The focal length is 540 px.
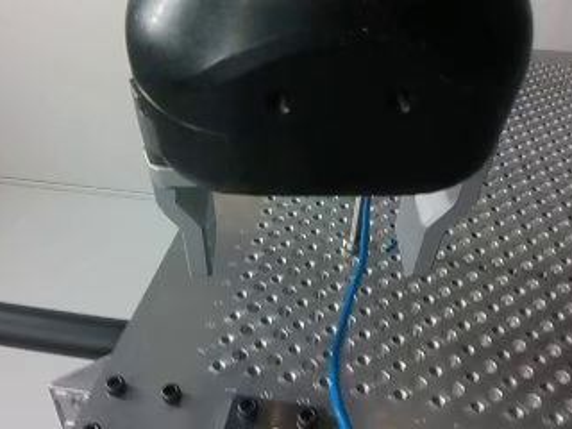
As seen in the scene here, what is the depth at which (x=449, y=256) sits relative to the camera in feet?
1.31

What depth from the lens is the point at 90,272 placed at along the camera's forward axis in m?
1.41

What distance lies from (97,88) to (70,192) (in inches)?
15.47

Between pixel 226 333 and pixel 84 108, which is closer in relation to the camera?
pixel 226 333

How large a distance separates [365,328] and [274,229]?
4.54 inches

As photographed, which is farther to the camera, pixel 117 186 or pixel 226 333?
pixel 117 186

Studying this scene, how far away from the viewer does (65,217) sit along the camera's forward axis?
1603 millimetres

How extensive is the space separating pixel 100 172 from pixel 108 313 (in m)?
0.54

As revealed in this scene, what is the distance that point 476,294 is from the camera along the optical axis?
0.37 m

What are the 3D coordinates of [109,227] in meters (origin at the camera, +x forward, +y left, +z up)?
(1.578, 0.517, -0.039)

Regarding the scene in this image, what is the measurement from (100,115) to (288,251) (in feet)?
4.28

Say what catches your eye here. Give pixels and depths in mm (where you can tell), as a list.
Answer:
- blue cable (347, 313)
- table (528, 342): 333 mm

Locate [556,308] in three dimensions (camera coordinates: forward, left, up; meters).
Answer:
(0.360, -0.175, -0.061)

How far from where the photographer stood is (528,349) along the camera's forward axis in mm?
328

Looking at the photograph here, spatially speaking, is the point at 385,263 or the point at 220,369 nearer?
the point at 220,369

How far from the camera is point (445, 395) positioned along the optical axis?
0.974 ft

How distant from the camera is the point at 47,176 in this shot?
5.574 ft

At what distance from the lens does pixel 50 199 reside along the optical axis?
5.495 ft
